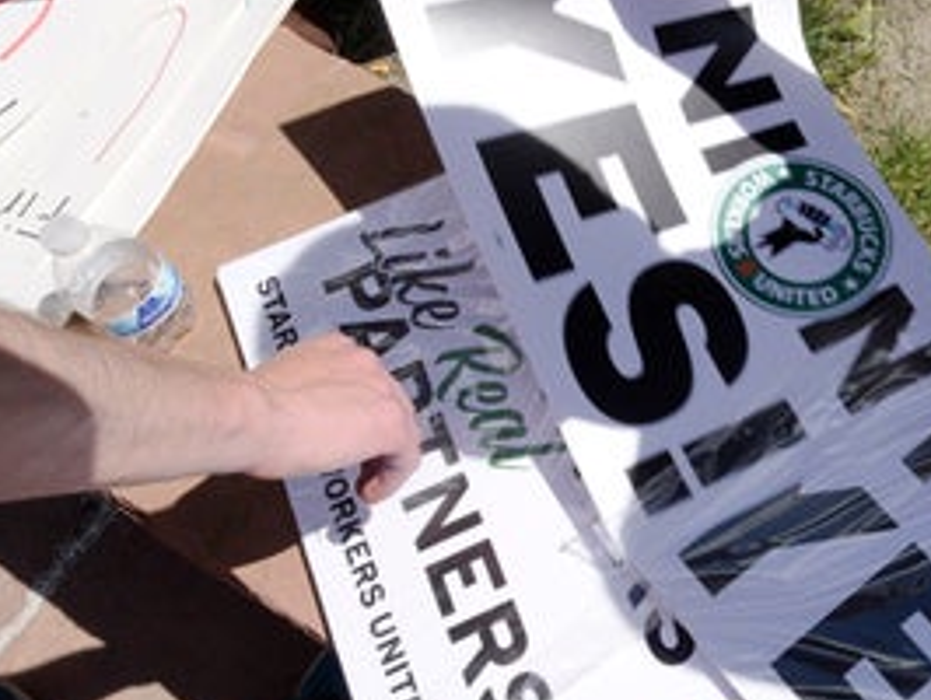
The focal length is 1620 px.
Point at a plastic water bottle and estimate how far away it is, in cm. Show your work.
Pixel: (117, 285)
Endpoints: (43, 229), (187, 330)
Span in the image = √((187 - 43)² + (330 - 229)²) = 176 px
Actual span ≈ 12.2 cm
Depth = focal length · actual span / span in the image = 1620 · 12.2 / 176 = 112.3 cm
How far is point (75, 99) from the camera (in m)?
1.194
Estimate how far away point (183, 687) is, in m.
1.419
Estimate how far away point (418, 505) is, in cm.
106.6
